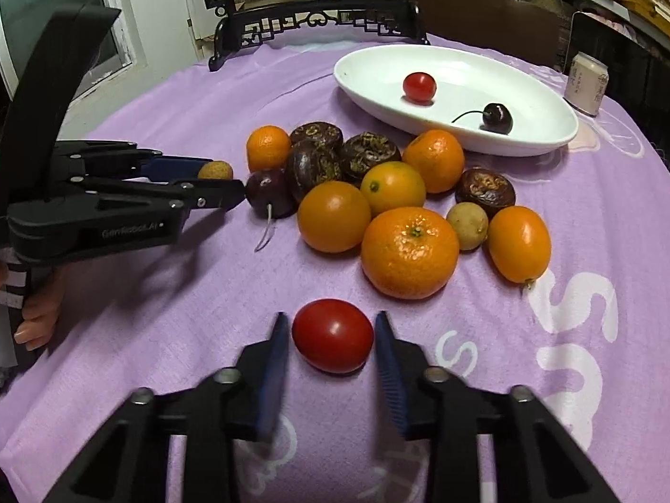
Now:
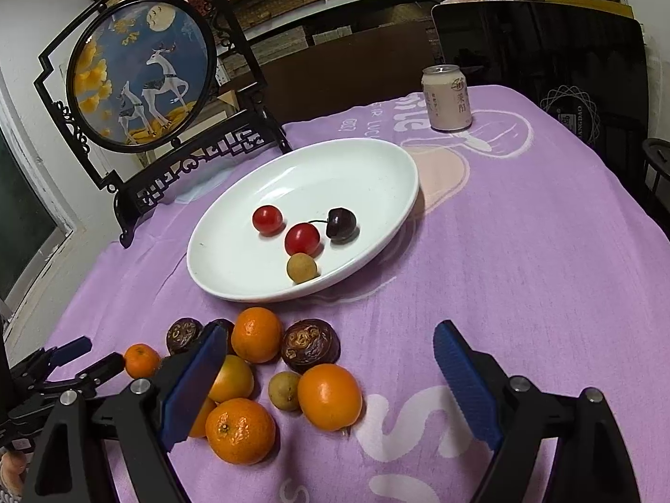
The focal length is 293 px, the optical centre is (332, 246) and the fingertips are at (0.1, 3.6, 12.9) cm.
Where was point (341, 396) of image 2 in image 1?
[541, 241]
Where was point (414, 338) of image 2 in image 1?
[572, 231]
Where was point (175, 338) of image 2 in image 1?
[309, 135]
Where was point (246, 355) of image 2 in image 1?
[428, 172]
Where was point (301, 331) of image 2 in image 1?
[486, 175]
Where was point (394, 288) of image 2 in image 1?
[550, 188]
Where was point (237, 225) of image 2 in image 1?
[377, 80]
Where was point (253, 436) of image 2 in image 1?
[436, 259]
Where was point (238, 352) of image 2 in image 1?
[417, 166]
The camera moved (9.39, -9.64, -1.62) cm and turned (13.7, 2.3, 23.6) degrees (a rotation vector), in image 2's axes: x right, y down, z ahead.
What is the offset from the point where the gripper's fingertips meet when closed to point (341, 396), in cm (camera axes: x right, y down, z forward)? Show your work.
In image 1: (541, 241)
Lens distortion: too large to triangulate
Depth by eye ≈ 14.2 cm
Right of the camera ≈ 0.5 cm
Down from the camera ≈ 8.0 cm
From the fingertips = (right, down, depth) - fingertips = (0.5, 8.0, 14.2) - (0.1, 3.6, 12.9) = (0.4, 4.4, 1.3) cm
Between the fingers? no
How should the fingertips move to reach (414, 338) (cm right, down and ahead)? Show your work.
In image 1: (572, 231)
Lens distortion: too large to triangulate
Depth by eye ≈ 17.8 cm
Right of the camera ≈ 5.3 cm
Down from the camera ≈ 5.9 cm
From the fingertips = (right, down, depth) - fingertips = (5.3, 5.9, 17.8) - (0.1, 3.6, 12.9) = (5.2, 2.3, 4.9) cm
Between the fingers? no
